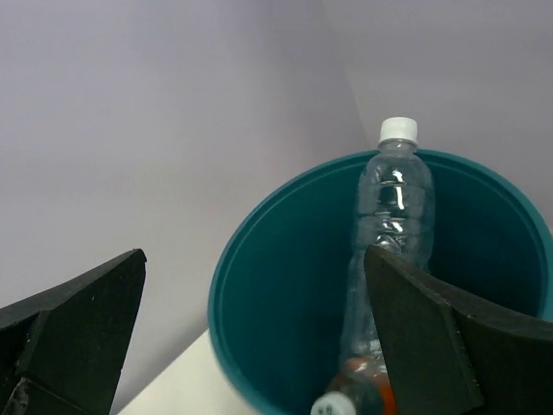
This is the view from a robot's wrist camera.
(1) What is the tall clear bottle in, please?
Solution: A teal round container
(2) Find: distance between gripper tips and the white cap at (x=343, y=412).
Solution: 13.8 cm
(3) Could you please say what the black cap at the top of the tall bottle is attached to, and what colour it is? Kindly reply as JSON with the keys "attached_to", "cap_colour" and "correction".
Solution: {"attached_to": "the tall bottle", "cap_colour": "white", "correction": "The cap is white, not black."}
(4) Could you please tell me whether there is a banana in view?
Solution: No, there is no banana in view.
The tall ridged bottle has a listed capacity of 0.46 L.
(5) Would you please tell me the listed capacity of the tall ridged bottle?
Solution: 0.46 L
